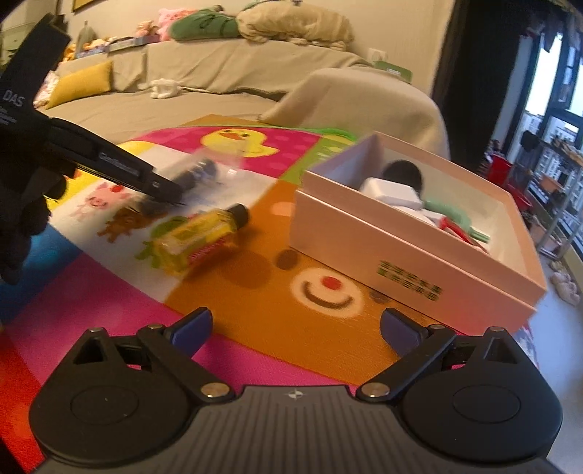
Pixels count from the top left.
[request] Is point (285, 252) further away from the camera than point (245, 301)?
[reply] yes
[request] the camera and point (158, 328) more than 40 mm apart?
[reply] yes
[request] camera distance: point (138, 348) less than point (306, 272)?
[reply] yes
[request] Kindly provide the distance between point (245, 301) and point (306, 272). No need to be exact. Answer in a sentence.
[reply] It's about 53 mm.
